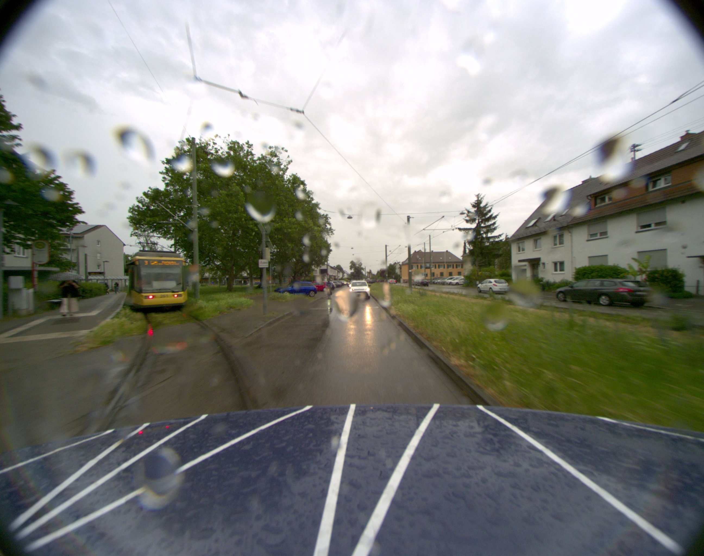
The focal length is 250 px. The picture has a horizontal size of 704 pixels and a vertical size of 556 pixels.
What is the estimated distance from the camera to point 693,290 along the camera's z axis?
15.5 m

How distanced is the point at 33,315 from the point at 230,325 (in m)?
9.68

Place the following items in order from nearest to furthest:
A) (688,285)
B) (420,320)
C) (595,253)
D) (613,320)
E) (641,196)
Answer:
(420,320), (613,320), (688,285), (641,196), (595,253)

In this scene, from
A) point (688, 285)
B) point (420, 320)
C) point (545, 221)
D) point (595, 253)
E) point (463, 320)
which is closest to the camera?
point (463, 320)

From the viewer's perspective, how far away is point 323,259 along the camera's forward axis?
57887mm

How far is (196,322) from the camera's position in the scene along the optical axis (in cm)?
1022

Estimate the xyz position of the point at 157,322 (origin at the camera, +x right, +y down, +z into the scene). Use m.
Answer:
(-7.90, 1.69, 9.99)

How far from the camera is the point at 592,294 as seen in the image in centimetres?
1387

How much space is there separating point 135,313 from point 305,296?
11.2m

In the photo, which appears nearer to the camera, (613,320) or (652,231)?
(613,320)

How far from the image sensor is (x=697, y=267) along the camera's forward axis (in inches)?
600

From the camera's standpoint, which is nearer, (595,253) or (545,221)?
(595,253)

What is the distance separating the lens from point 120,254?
5936 cm

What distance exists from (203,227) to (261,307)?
9392 mm

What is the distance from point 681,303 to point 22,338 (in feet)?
93.7

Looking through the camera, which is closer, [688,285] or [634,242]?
[688,285]

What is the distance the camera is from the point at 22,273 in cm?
2063

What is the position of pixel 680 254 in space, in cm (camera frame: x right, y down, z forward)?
(2120, -173, 1603)

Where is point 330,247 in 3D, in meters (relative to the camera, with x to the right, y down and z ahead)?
(-4.48, -6.58, 48.84)

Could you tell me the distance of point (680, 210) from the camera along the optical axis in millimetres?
15972

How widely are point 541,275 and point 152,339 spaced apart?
34562 millimetres

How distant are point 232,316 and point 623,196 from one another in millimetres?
29723

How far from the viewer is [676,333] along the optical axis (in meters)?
6.68
